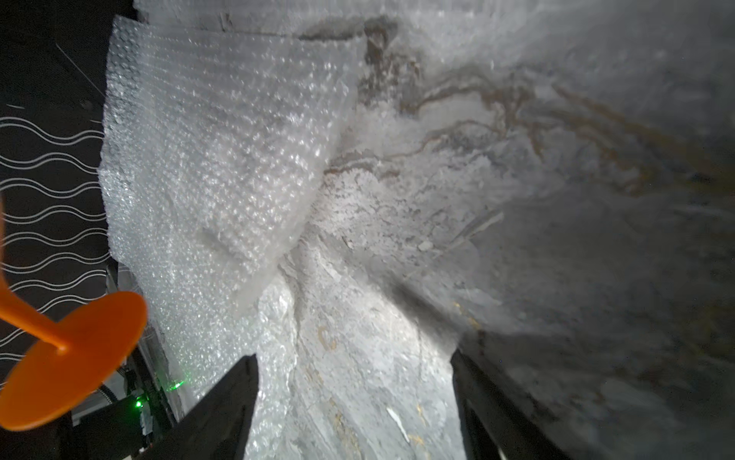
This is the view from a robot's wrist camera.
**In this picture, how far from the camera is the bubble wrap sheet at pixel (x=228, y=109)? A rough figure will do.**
7 inches

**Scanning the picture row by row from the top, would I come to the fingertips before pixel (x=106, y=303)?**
no

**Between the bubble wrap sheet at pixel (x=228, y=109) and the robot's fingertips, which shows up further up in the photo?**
the bubble wrap sheet at pixel (x=228, y=109)

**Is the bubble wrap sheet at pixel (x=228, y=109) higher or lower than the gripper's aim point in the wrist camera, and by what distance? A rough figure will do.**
3 inches up

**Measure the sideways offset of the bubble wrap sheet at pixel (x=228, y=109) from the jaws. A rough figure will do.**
4 inches to the left

